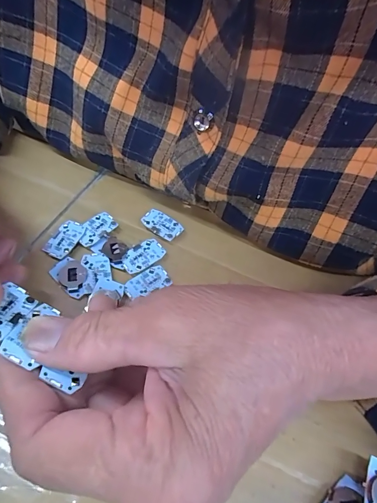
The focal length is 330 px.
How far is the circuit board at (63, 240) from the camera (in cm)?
22.3
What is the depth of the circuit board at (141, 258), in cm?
22.1
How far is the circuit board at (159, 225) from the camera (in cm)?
24.3
